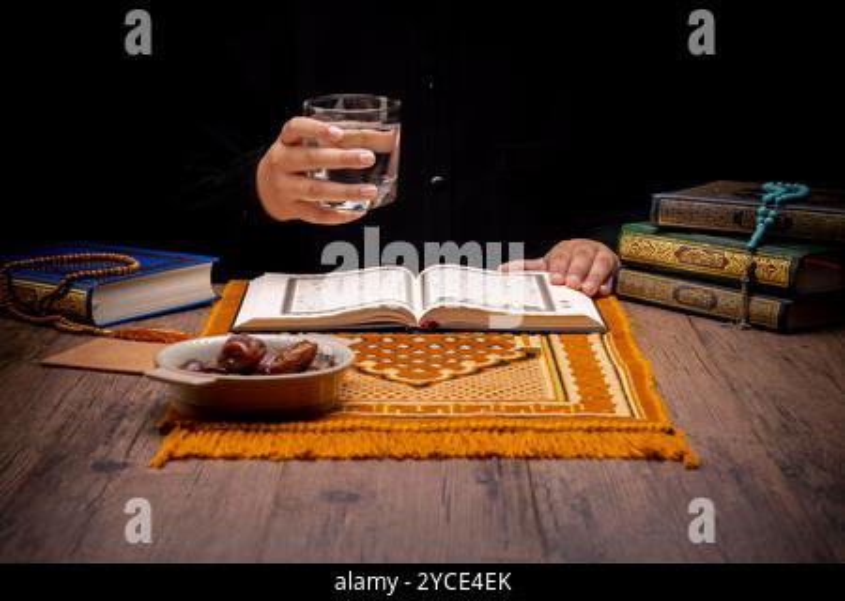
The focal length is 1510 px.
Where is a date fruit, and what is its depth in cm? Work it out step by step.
Location: (290, 359)
Edges: (258, 372), (316, 348)
Apparent size = √((316 − 258)² + (372 − 348)²) = 63 px
Real size ≈ 4.4 cm
Depth = focal length × real size / apparent size = 1510 × 4.4 / 63 = 105.5 cm
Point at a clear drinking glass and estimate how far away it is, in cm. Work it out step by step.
Location: (361, 134)
Edges: (350, 94), (376, 207)
Apparent size = √((376 − 350)² + (207 − 94)²) = 116 px
Real size ≈ 9.4 cm
Depth = focal length × real size / apparent size = 1510 × 9.4 / 116 = 122.4 cm
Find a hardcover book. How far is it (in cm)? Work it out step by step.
Location: (417, 303)
Edges: (245, 299), (598, 310)
Apparent size = √((598 − 245)² + (310 − 299)²) = 353 px
Real size ≈ 31.0 cm
Depth = focal length × real size / apparent size = 1510 × 31.0 / 353 = 132.6 cm
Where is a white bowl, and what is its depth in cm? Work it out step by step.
Location: (250, 385)
Edges: (147, 376), (340, 378)
Apparent size = √((340 − 147)² + (378 − 376)²) = 193 px
Real size ≈ 13.2 cm
Depth = focal length × real size / apparent size = 1510 × 13.2 / 193 = 103.3 cm
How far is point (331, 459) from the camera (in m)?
0.994
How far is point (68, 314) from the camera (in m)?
1.302
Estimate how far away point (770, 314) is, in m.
1.311
